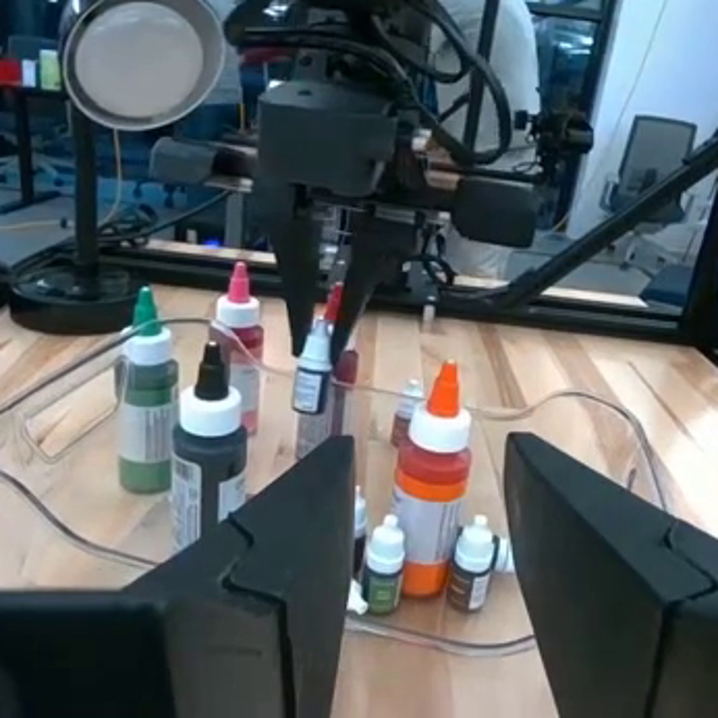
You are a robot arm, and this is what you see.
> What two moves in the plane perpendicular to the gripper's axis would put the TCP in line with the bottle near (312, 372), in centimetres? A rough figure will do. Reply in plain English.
In the gripper's own frame, pointing the fingers straight at the bottle near (312, 372) calls for a shift of 4 centimetres left and 7 centimetres down.
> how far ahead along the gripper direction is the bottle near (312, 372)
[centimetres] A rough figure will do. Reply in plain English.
The remaining forward travel before the fingers are even with the bottle near (312, 372) is 22 centimetres.
